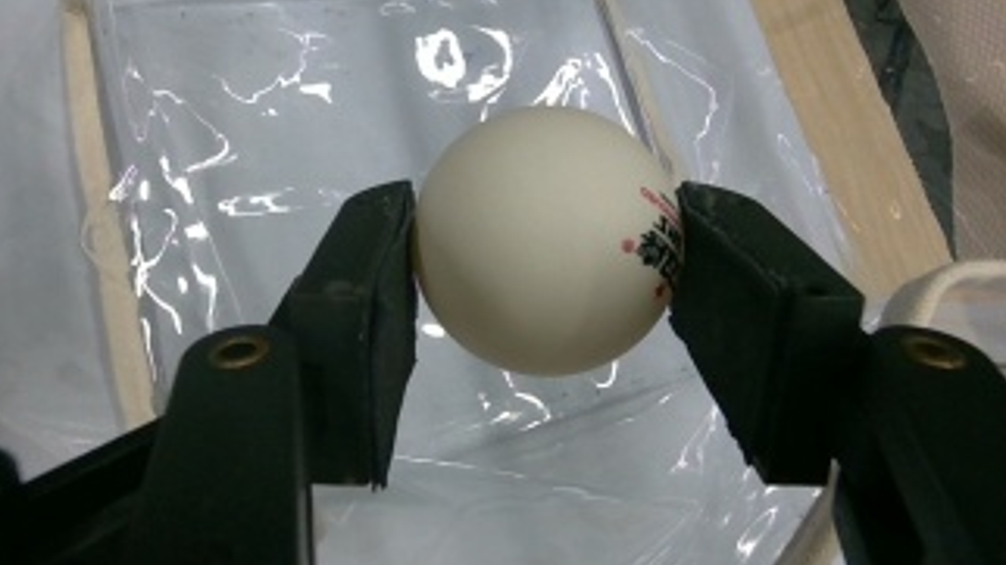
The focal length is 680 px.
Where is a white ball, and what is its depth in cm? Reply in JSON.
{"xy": [545, 241], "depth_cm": 8.0}
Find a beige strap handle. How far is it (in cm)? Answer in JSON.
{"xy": [954, 23], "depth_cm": 17.6}
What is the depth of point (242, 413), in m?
0.059
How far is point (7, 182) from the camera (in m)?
0.243
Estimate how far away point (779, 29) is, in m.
0.392
